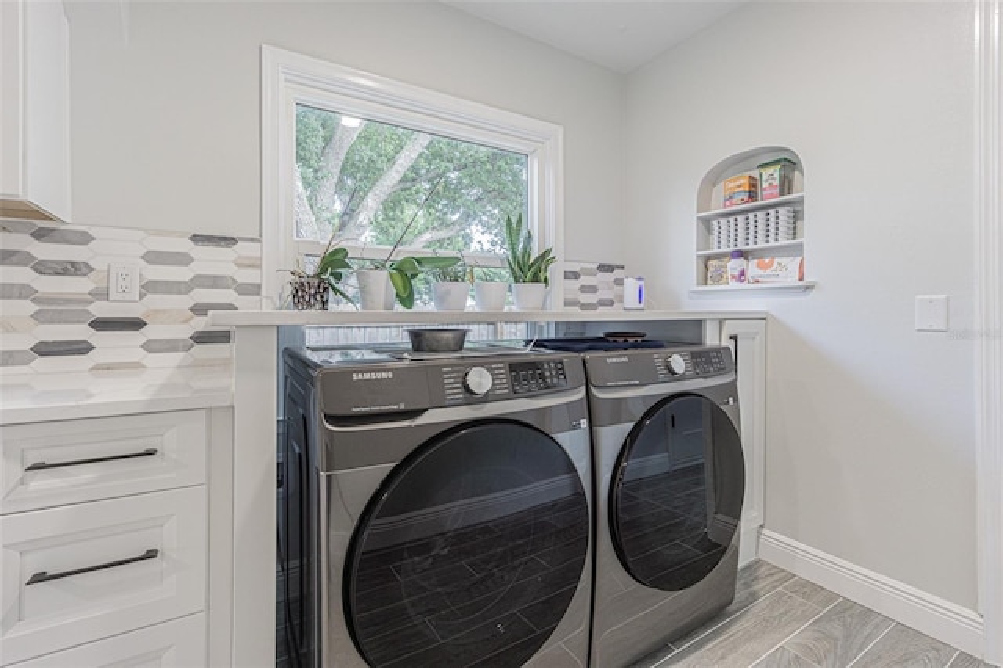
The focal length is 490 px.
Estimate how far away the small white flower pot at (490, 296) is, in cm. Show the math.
Edges: (474, 291), (507, 291)
Real size ≈ 13.8 cm
Size in the image = 507 - 474 = 33 px
Distance from the camera = focal length × real size / size in the image = 490 × 13.8 / 33 = 204.9 cm
